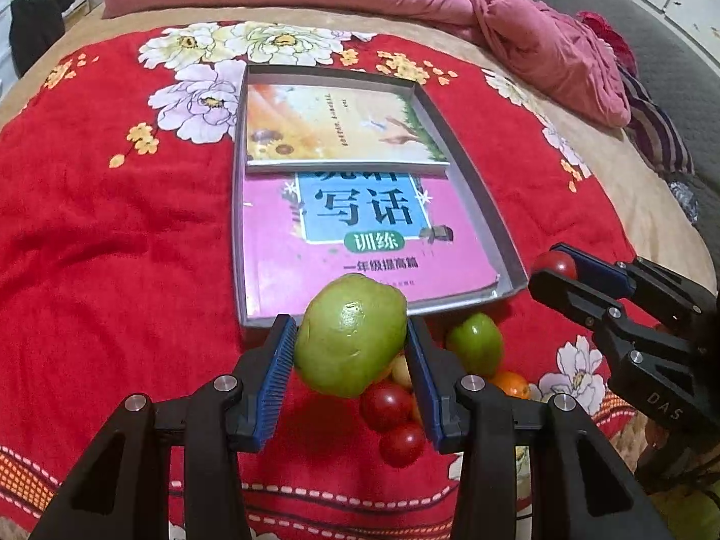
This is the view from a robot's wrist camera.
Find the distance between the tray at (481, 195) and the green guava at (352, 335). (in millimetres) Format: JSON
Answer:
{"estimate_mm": 243}
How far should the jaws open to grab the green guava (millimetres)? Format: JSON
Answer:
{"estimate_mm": 37}
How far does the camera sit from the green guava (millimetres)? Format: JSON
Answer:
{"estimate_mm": 101}
